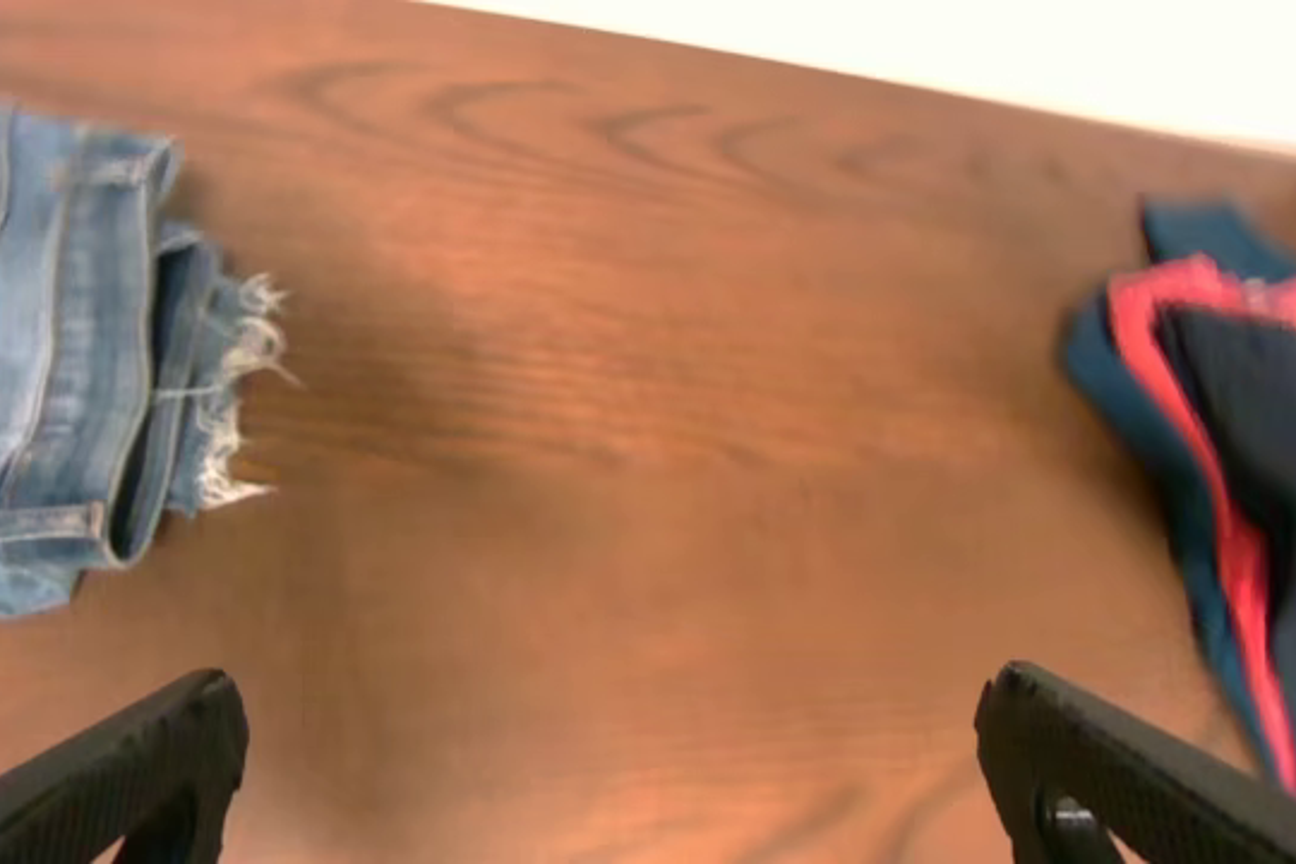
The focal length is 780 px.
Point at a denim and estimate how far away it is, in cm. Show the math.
Location: (56, 334)
Edges: (60, 121), (60, 603)
Span in pixels = 603 - 121 = 482 px
Actual span: about 20.6 cm
Depth = focal length * actual span / span in pixels = 780 * 20.6 / 482 = 33.3 cm
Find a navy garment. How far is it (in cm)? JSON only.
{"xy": [1191, 229], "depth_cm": 70.0}
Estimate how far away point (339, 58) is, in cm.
48.9
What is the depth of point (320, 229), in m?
0.435
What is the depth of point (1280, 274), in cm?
71.4
